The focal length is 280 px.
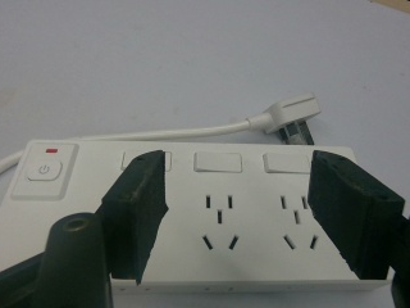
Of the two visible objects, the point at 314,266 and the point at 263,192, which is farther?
the point at 263,192

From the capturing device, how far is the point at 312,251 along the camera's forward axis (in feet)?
0.477

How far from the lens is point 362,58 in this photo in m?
0.286

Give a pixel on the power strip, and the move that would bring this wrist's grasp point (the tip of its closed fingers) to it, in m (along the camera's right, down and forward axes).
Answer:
(217, 212), offset (-0.005, 0.024, 0.044)

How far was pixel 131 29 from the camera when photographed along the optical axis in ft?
0.958

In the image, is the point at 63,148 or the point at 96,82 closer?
the point at 63,148

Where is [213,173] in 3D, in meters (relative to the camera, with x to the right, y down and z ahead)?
(0.005, 0.012, 0.170)

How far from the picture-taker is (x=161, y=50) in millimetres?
274

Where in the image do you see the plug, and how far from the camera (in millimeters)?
(290,115), 191 millimeters

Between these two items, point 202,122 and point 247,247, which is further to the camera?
point 202,122

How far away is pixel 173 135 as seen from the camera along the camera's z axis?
197 mm

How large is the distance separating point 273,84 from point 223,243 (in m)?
0.165

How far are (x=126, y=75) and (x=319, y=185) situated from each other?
0.687 ft

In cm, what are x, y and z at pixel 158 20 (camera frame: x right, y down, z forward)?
(-5.1, -14.4, 30.2)

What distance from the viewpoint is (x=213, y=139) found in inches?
8.49

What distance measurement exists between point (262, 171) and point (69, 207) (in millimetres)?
114

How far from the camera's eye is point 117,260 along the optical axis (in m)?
0.073

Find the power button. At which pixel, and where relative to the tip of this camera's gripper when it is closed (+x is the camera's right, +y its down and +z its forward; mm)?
[44, 171], offset (-106, 2, 53)

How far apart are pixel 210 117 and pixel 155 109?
0.046 metres

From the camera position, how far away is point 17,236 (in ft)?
0.477
